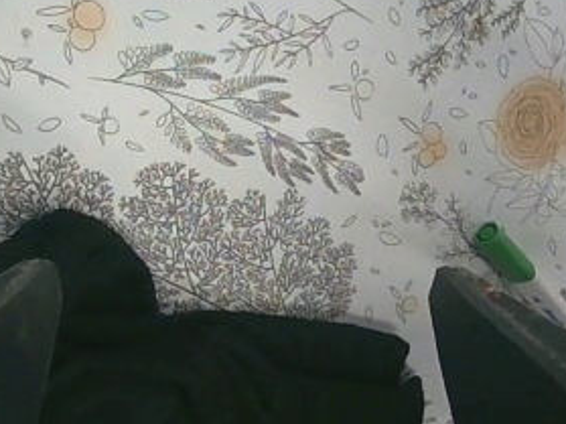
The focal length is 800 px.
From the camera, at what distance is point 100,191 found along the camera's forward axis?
26.9cm

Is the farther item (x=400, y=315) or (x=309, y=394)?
(x=400, y=315)

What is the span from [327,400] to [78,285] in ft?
0.369

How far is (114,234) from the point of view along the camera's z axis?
0.854 feet

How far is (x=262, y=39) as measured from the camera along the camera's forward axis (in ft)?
0.917

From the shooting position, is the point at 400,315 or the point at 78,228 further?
the point at 400,315

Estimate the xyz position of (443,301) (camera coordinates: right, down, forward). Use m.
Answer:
(0.029, 0.016, 0.147)

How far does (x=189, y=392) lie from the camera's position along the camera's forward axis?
0.906 ft

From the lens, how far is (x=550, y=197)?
0.355m

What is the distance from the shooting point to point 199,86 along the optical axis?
0.274 metres

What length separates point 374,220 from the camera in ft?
1.046

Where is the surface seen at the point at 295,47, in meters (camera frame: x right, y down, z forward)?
(0.004, -0.059, 0.285)

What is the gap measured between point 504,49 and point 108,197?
0.170 m

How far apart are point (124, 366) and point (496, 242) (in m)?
0.165

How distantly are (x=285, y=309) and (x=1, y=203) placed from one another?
11.6 centimetres

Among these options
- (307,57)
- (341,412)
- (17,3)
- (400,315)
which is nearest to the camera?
(17,3)

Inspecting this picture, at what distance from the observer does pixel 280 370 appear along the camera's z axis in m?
0.296

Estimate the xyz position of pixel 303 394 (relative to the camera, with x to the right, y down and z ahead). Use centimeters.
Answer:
(0.7, 6.9, 30.3)

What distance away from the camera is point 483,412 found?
0.121 metres

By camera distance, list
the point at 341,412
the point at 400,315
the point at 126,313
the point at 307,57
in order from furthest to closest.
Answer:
1. the point at 400,315
2. the point at 341,412
3. the point at 307,57
4. the point at 126,313

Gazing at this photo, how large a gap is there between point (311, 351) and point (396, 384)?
0.045 m

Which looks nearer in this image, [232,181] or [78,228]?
[78,228]

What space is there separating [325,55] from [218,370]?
0.390ft
